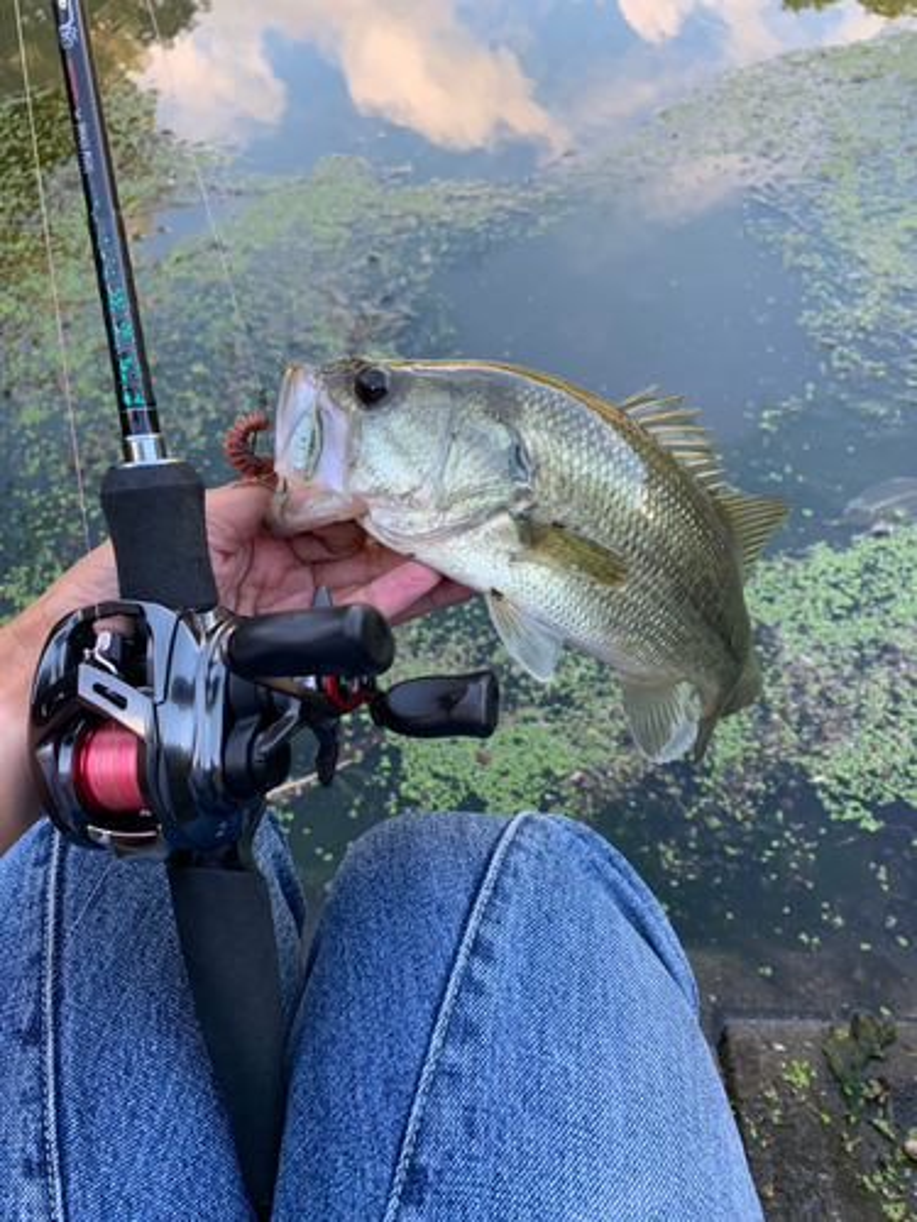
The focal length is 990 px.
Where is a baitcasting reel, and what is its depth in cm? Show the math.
Position in the image: (216, 714)
Opposite edges: (35, 749), (485, 670)
Apparent span = √((485 − 35)² + (749 − 670)²) = 457 px
True span ≈ 11.3 cm
Distance from the camera = focal length × true span ÷ apparent span = 990 × 11.3 ÷ 457 = 24.5 cm
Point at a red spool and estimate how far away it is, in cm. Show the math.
Position in the image: (108, 768)
Opposite edges: (99, 727), (118, 810)
Apparent span = √((118 − 99)² + (810 − 727)²) = 85 px
True span ≈ 2.1 cm
Distance from the camera = focal length × true span ÷ apparent span = 990 × 2.1 ÷ 85 = 24.5 cm
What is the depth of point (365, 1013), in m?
0.30
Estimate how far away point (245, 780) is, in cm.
24.0
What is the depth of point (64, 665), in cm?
24.9
